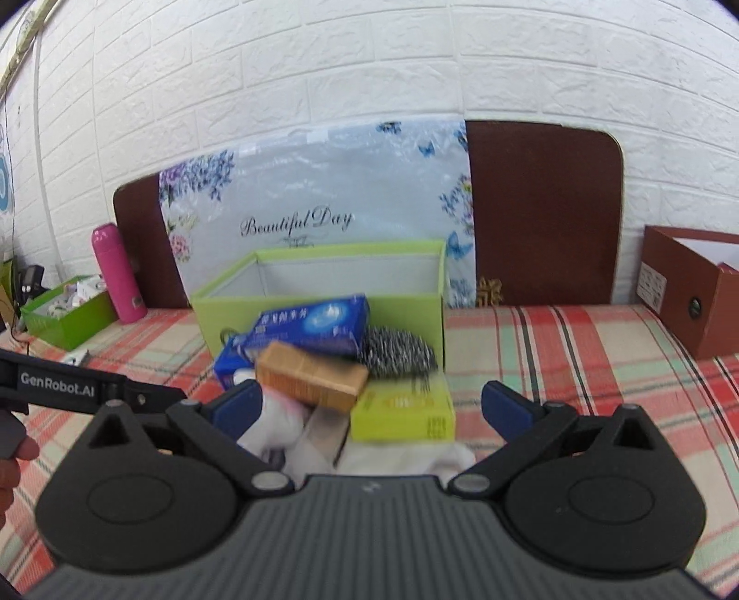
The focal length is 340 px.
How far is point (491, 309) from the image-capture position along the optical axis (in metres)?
0.434

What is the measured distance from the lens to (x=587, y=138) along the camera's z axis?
13.06 inches

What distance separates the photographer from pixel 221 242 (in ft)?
1.627

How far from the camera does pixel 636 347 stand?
0.302 meters

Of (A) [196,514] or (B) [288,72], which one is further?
(B) [288,72]

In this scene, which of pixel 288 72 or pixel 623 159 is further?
pixel 288 72

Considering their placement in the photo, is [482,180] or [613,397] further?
[482,180]

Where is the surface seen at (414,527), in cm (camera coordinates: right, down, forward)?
(0.7, 3.6, 4.5)

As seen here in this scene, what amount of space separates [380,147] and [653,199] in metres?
0.399

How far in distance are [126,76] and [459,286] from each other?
0.709 m

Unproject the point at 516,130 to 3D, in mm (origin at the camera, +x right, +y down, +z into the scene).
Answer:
(175, -206, 352)

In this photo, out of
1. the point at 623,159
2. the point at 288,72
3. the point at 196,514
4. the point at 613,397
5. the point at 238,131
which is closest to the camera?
the point at 196,514

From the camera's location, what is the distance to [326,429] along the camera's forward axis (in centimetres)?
24.0

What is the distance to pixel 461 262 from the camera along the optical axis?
435 mm

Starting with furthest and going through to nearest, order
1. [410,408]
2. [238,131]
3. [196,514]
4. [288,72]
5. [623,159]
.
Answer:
[238,131] → [288,72] → [623,159] → [410,408] → [196,514]

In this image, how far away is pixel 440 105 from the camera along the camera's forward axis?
0.377m

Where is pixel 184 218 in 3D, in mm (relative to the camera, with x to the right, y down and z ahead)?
(-302, -133, 488)

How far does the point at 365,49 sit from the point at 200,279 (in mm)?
444

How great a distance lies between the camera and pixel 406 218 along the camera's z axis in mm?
426

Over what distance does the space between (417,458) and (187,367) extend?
1.076 ft

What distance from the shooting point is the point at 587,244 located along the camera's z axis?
1.263ft

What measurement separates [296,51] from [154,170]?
1.071ft

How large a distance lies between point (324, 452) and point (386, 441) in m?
0.046
